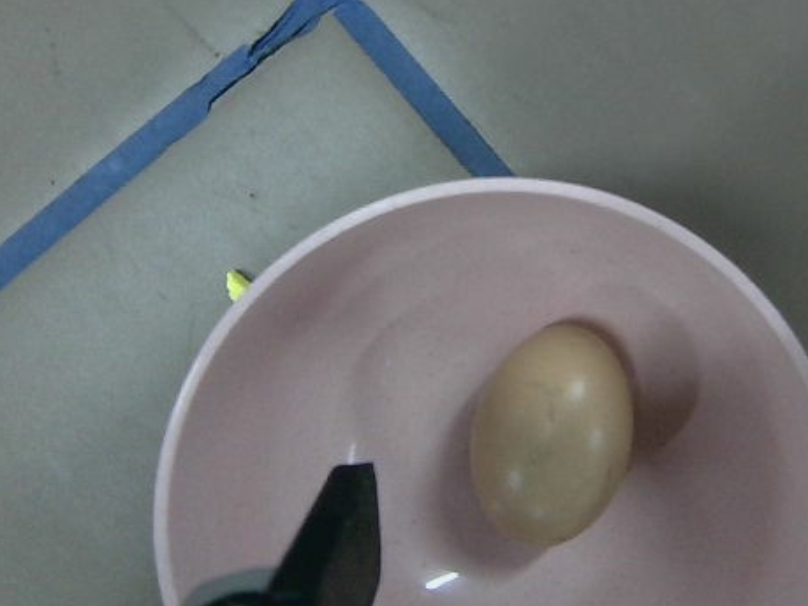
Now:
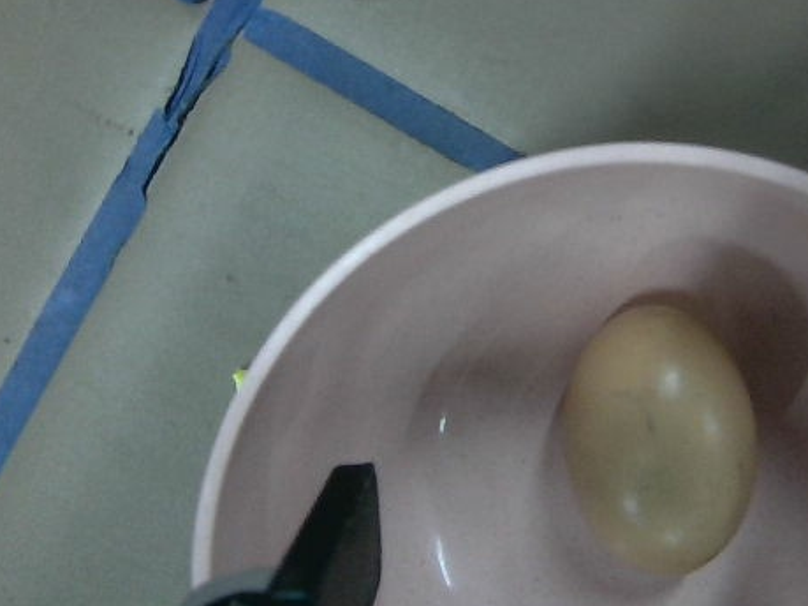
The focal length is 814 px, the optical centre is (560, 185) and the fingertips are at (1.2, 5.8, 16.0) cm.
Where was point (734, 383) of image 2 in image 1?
[625, 408]
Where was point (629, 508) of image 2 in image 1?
[513, 475]
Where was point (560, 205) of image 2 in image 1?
[540, 223]
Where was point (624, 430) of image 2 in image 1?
[529, 413]
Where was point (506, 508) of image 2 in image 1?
[409, 454]
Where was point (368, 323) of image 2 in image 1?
[356, 268]
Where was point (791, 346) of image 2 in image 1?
[678, 398]
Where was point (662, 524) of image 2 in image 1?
[536, 496]
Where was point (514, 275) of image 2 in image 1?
[482, 268]
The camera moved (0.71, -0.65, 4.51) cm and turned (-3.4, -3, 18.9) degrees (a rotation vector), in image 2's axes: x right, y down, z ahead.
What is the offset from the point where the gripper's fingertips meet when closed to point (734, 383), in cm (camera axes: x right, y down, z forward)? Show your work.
Match in image 1: (625, 408)
Lens distortion: small
Corrected for the turn = (625, 408) rotated by (3.4, 3, -18.9) degrees = (727, 320)
Shift in y = 320 - 383 = -63 px
Pixels from centre = 320 - 185 = 135 px
Depth = (focal length × move down - pixels from centre × move ahead) / shift = (814 × (-0.65) - 135 × 4.51) / (-63) = (-529.1 - 608.85) / (-63) = -1137.95 / (-63) = 18.1 cm
Right of the camera = (x - centre x) × depth / focal length = (734 - 560) × 18.1 / 814 = 3.9 cm
Down from the camera = (y - centre y) × depth / focal length = (383 - 185) × 18.1 / 814 = 4.4 cm
From the fingertips = (right, down, depth) - fingertips = (3.9, 4.4, 18.1) - (1.2, 5.8, 16.0) = (2.7, -1.4, 2.1) cm
Between the fingers? no
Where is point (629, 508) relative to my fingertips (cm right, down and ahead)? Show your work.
Match in image 1: (513, 475)
Lens distortion: small
Corrected for the turn = (513, 475) rotated by (3.4, 3, -18.9) degrees = (642, 415)
Shift in y = 415 - 508 = -93 px
Pixels from centre = 415 - 185 = 230 px
Depth = (focal length × move down - pixels from centre × move ahead) / shift = (814 × (-0.65) - 230 × 4.51) / (-93) = (-529.1 - 1037.3) / (-93) = -1566.4 / (-93) = 16.8 cm
Right of the camera = (x - centre x) × depth / focal length = (629 - 560) × 16.8 / 814 = 1.4 cm
Down from the camera = (y - centre y) × depth / focal length = (508 - 185) × 16.8 / 814 = 6.7 cm
From the fingertips = (right, down, depth) - fingertips = (1.4, 6.7, 16.8) - (1.2, 5.8, 16.0) = (0.2, 0.9, 0.8) cm
Between the fingers? maybe
